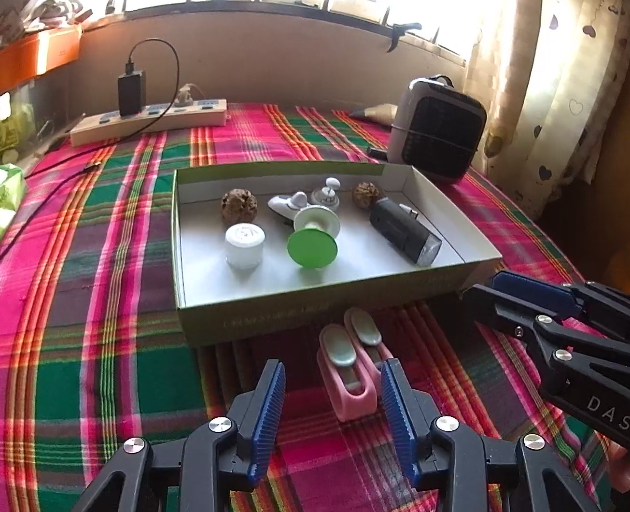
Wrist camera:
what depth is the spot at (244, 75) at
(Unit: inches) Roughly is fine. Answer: Estimated at 20 inches.
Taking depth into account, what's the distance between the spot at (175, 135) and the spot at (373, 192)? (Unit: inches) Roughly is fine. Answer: Looks like 11 inches.
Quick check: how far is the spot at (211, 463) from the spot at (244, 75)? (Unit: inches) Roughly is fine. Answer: I'd say 25 inches.
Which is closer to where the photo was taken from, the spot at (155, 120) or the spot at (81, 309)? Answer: Should be the spot at (81, 309).
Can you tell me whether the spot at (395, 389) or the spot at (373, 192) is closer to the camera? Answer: The spot at (395, 389), I think.
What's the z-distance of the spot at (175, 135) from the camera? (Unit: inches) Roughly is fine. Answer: It's roughly 14 inches from the lens.
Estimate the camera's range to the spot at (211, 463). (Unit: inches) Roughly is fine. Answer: Approximately 2 inches.
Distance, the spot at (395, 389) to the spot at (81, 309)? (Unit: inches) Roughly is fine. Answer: Just about 8 inches.
